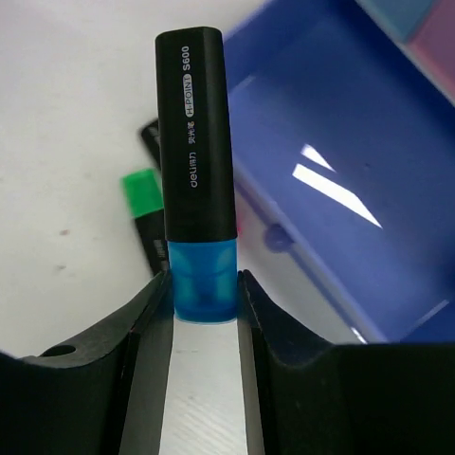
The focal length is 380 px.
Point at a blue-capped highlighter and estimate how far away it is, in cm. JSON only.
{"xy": [191, 76], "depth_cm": 12.5}
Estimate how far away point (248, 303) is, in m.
0.105
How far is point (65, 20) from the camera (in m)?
0.303
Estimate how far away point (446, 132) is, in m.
0.270
